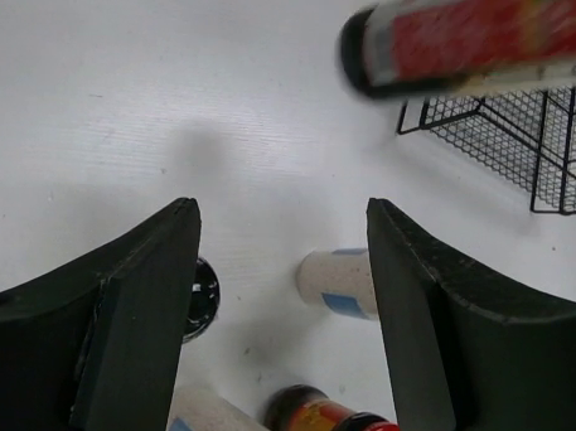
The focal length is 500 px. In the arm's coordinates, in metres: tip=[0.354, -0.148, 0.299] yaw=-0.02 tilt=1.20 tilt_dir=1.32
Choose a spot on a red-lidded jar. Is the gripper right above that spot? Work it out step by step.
Red-lidded jar: pixel (303, 413)
Spot straight below the gripper: (113, 250)
Gap right in the image ≈ 0.147 m
Gap up in the image ≈ -0.127 m
Image right, in the arm's axes = (cos(yaw), sin(yaw)) = (cos(-0.02), sin(-0.02)) = (1.000, -0.020)
Image up, in the arm's axes = (-sin(yaw), cos(yaw)) = (0.020, 1.000)
Move = gap right × image right + gap up × image up = 0.147 × (1.000, -0.020) + (-0.127) × (0.020, 1.000) = (0.144, -0.130) m
New position = tip + move = (0.354, -0.148) + (0.144, -0.130) = (0.498, -0.278) m
Distance to move = √(0.144² + (-0.130)²) = 0.194 m
Lined up (within 0.02 m)? 0.194 ≥ 0.02, so no
